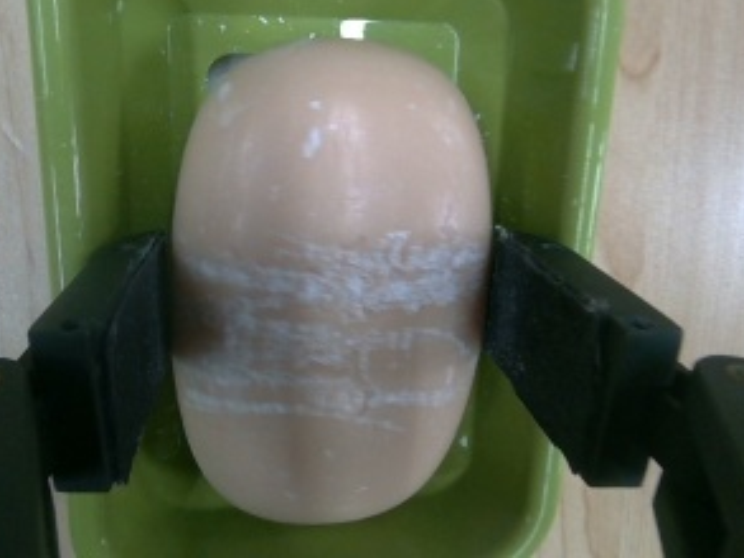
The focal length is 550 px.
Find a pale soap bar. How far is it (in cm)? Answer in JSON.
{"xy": [331, 280], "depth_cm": 7.6}
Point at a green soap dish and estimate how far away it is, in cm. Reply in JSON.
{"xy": [57, 112], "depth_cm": 8.3}
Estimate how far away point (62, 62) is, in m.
0.082
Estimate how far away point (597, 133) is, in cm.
9.1
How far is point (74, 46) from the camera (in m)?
0.083
